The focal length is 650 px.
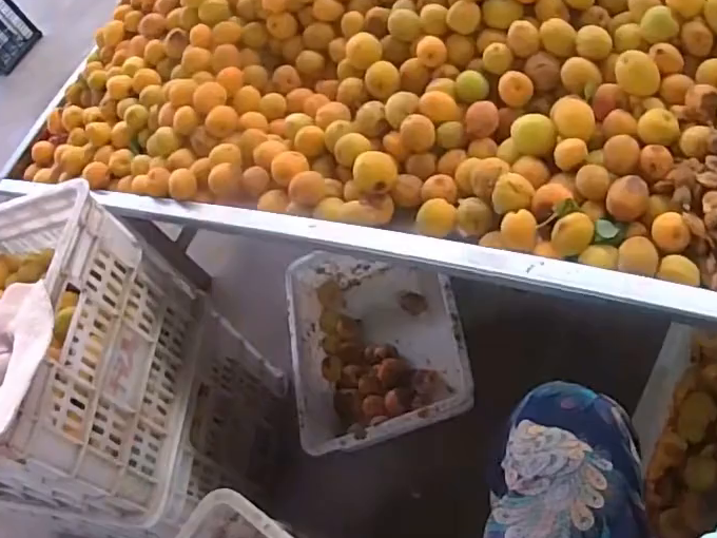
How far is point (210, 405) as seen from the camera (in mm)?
891

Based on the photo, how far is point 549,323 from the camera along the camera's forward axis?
873 mm

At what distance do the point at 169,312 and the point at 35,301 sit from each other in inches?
9.34

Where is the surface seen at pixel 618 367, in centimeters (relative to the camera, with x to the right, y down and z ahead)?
(36.2, 13.2, 84.0)

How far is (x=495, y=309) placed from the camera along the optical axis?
91.2 cm

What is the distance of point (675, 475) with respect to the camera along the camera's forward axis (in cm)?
73.2

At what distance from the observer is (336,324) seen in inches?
43.77

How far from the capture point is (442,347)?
3.333 feet

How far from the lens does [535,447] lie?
44.1 centimetres

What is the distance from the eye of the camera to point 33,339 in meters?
0.595

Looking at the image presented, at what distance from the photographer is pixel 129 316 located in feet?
2.538

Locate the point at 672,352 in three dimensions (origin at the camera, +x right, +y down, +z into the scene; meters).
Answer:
(0.339, 0.085, 0.633)

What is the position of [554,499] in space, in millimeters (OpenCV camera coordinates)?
(141, 160, 423)
